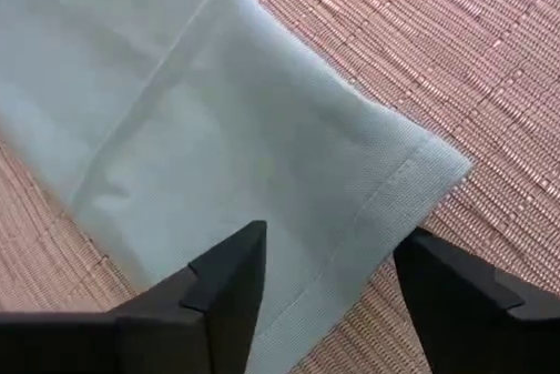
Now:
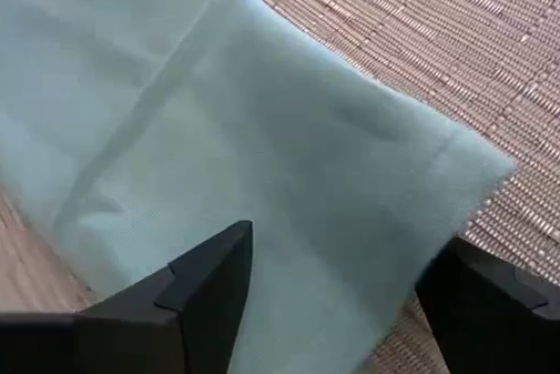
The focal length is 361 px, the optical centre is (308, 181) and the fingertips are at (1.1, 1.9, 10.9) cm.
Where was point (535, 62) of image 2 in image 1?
[503, 68]
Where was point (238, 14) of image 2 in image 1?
[232, 14]
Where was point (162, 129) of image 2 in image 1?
[164, 119]
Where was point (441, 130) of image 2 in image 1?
[411, 137]
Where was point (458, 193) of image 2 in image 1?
[422, 193]
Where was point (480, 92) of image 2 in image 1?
[451, 95]
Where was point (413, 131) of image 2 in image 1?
[386, 137]
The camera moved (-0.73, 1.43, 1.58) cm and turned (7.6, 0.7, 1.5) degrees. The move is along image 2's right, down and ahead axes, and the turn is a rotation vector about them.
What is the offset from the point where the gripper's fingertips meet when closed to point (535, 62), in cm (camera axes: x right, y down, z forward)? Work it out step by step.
Match in image 1: (503, 68)
Lens distortion: small
Without the rotation = (503, 68) rotated by (-7.6, -0.7, -1.5) degrees = (489, 115)
Disparity in y = 115 - 62 = 53 px
Pixels from centre = 115 - 181 = -66 px
Depth = (focal length × move down - pixels from centre × move ahead) / disparity = (361 × 1.43 - (-66) × 1.58) / 53 = (516.23 - (-104.28)) / 53 = 620.51 / 53 = 11.7 cm
Right of the camera = (x - centre x) × depth / focal length = (535 - 308) × 11.7 / 361 = 7.4 cm
Down from the camera = (y - centre y) × depth / focal length = (62 - 181) × 11.7 / 361 = -3.9 cm
Offset = (right, down, depth) - fingertips = (7.4, -3.9, 11.7) - (1.1, 1.9, 10.9) = (6.3, -5.8, 0.8) cm
Between the fingers? no
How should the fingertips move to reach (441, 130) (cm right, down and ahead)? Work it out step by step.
Match in image 1: (411, 137)
Lens distortion: small
Without the rotation = (411, 137) rotated by (-7.6, -0.7, -1.5) degrees = (405, 183)
Disparity in y = 183 - 130 = 53 px
Pixels from centre = 183 - 181 = 2 px
Depth = (focal length × move down - pixels from centre × move ahead) / disparity = (361 × 1.43 - 2 × 1.58) / 53 = (516.23 - 3.16) / 53 = 513.07 / 53 = 9.7 cm
Right of the camera = (x - centre x) × depth / focal length = (441 - 308) × 9.7 / 361 = 3.6 cm
Down from the camera = (y - centre y) × depth / focal length = (130 - 181) × 9.7 / 361 = -1.4 cm
Offset = (right, down, depth) - fingertips = (3.6, -1.4, 9.7) - (1.1, 1.9, 10.9) = (2.5, -3.3, -1.2) cm
Between the fingers? no
